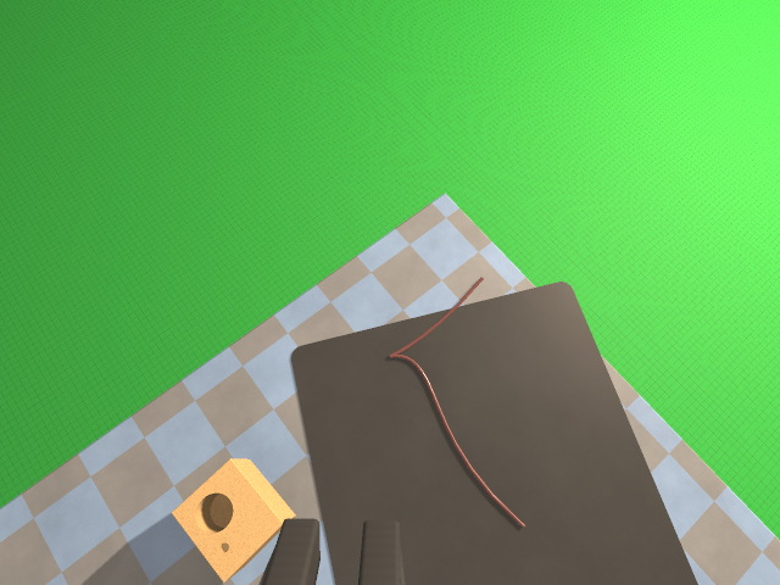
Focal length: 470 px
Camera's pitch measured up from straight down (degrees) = 20
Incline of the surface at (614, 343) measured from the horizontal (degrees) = 0
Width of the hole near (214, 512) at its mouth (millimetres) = 31
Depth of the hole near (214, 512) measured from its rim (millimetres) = 36
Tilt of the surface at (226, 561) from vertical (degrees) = 90
